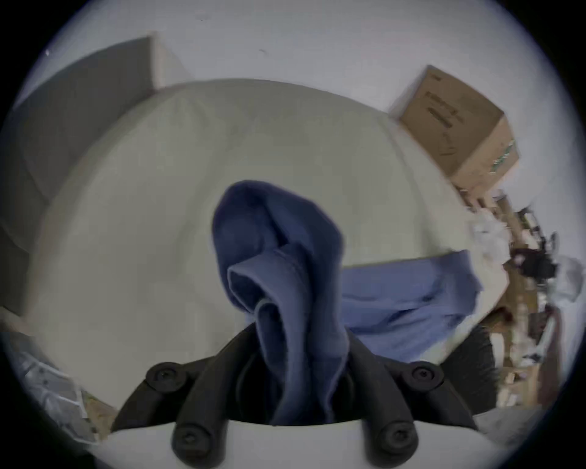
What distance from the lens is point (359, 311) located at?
0.19 meters

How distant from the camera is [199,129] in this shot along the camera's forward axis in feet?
0.95

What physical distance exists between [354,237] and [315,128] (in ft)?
1.03

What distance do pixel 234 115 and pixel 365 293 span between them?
1.505 ft

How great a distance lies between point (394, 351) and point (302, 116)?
555 millimetres

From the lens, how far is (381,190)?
0.32m

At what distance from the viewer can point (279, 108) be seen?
16.09 inches

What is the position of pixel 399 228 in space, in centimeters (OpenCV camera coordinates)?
(19.9, -1.2, 28.5)

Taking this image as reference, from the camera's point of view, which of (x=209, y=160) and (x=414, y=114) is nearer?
(x=209, y=160)

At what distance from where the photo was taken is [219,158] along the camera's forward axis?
25.6 cm

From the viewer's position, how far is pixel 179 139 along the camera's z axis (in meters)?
0.26

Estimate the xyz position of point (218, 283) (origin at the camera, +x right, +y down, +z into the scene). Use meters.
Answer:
(-0.080, 0.051, 0.170)

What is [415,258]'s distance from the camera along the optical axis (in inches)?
10.38

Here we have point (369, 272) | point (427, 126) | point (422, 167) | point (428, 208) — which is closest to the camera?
point (369, 272)

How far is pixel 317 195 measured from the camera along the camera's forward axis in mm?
266

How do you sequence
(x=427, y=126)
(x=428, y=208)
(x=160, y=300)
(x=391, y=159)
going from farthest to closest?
1. (x=427, y=126)
2. (x=391, y=159)
3. (x=428, y=208)
4. (x=160, y=300)

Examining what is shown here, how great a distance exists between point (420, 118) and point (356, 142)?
82.0 centimetres

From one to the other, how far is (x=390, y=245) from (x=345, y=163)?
19.0cm

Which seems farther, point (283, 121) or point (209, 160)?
point (283, 121)

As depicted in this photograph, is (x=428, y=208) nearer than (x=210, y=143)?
No

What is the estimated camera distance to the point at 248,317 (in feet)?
0.53

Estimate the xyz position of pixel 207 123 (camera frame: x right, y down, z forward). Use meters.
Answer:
(-0.192, -0.250, 0.305)

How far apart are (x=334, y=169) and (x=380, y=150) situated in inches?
9.52
